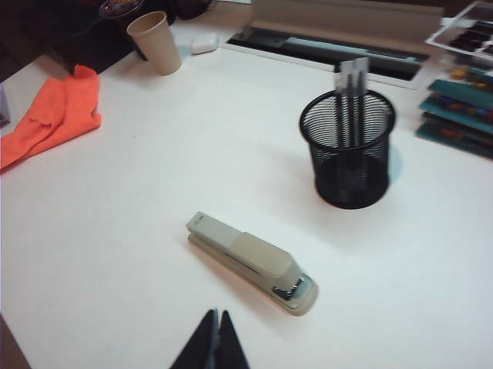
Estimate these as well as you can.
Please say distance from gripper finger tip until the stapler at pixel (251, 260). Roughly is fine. 22 cm
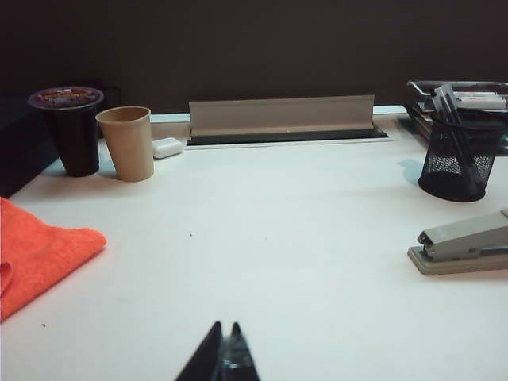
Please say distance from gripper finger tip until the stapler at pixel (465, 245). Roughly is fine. 32 cm
